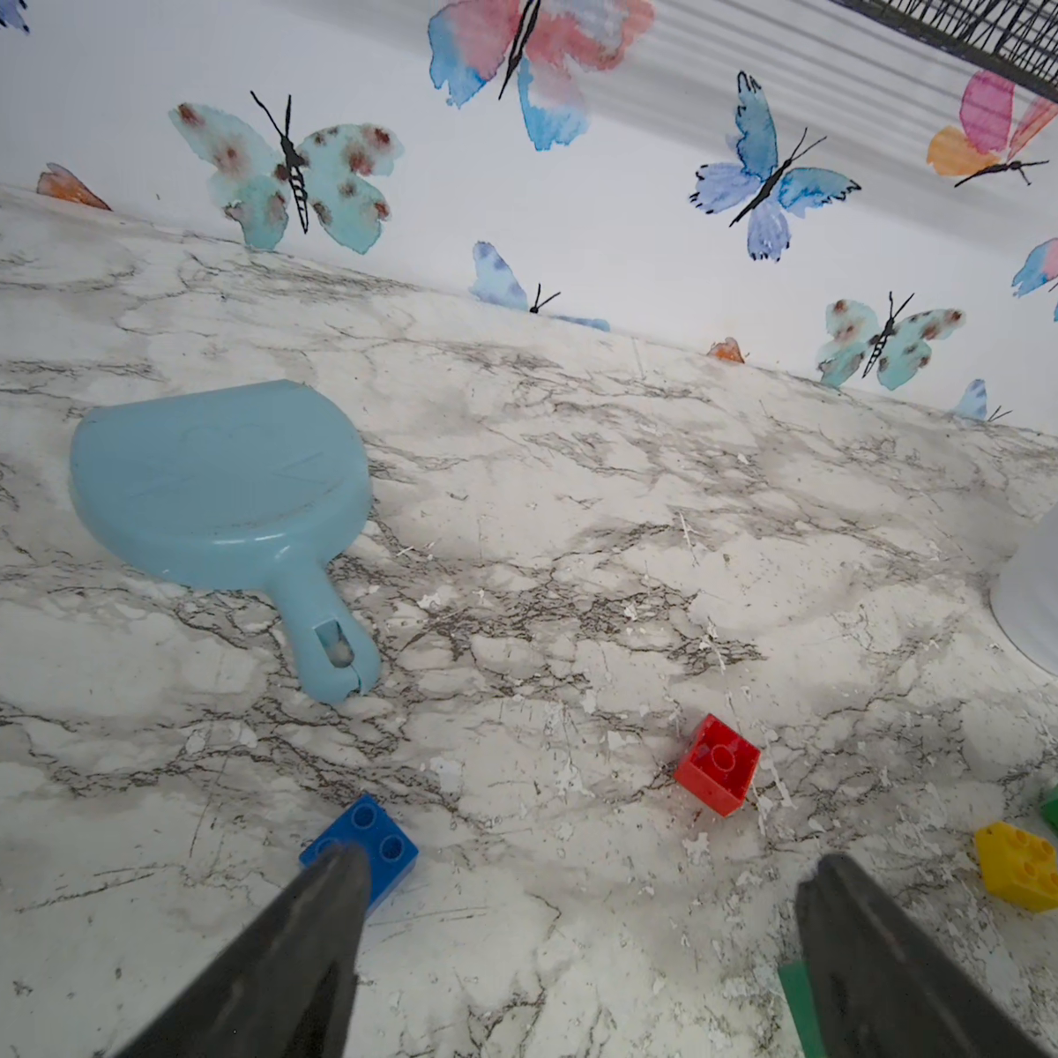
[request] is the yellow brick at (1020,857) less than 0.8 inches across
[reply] no
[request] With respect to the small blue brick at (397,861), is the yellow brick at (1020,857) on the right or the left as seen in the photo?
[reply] right
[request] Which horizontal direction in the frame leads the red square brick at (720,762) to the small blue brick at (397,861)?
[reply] left
